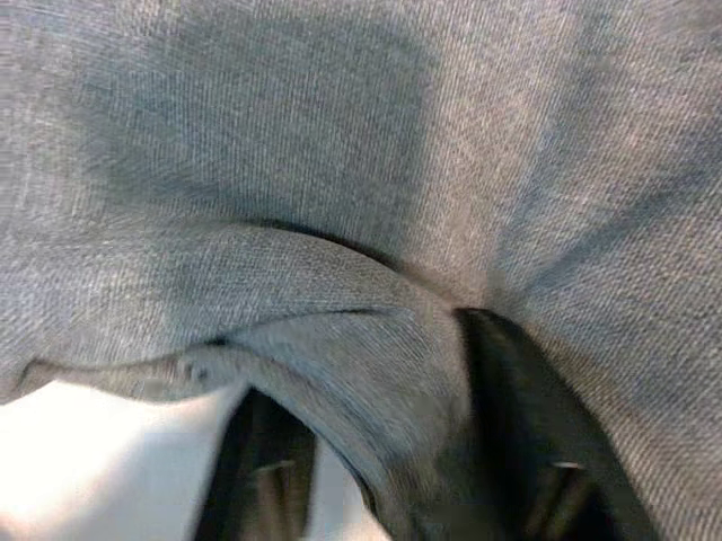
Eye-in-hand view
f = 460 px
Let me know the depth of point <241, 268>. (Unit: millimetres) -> 74 mm
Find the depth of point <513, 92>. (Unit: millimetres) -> 82 mm
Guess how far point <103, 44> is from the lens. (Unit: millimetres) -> 68 mm
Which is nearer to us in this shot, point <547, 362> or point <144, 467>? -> point <547, 362>
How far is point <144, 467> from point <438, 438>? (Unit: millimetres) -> 73 mm
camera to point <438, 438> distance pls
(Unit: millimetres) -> 74 mm
